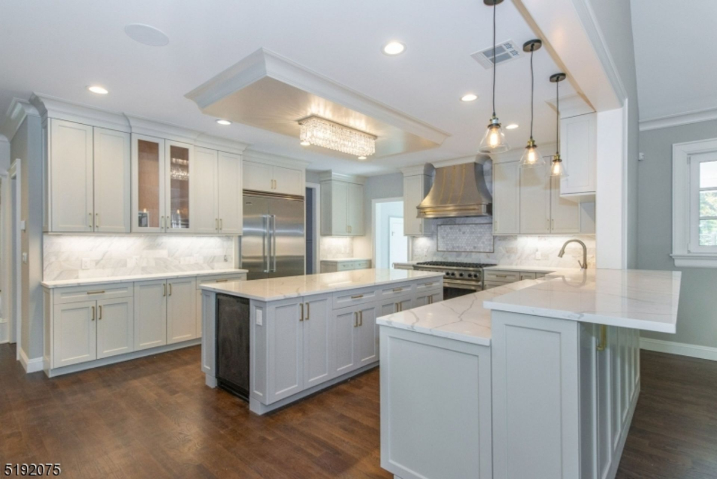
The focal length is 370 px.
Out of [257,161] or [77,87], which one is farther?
[257,161]

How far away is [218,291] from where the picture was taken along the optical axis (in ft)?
9.98

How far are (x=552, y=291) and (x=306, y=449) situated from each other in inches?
65.3

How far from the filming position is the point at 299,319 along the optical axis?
2.79m

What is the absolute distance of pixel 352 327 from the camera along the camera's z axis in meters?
3.25

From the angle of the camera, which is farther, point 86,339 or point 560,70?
point 86,339

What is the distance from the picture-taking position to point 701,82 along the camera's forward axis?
3.42 meters

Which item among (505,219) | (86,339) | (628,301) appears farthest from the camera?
(505,219)

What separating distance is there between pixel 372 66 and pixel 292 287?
1.77 metres

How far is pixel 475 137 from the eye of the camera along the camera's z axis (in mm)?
4543

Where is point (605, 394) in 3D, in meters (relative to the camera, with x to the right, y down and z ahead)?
(1.14, 0.72, 1.73)

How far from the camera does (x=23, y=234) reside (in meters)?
3.83

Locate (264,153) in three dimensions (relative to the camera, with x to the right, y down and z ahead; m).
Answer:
(-1.34, -1.23, 5.32)

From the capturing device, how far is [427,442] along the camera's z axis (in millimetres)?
1740

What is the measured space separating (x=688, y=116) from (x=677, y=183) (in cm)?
68

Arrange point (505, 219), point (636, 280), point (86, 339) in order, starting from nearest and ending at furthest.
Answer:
point (636, 280)
point (86, 339)
point (505, 219)

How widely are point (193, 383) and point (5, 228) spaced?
3256 mm

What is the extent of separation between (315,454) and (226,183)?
3567 millimetres

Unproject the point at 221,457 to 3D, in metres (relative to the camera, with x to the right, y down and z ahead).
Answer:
(-0.79, 1.25, 2.16)

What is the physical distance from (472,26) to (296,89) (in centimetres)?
126

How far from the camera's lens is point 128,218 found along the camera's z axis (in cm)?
393

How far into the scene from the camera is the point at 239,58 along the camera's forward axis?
8.34ft

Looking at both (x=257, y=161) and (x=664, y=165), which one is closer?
(x=664, y=165)
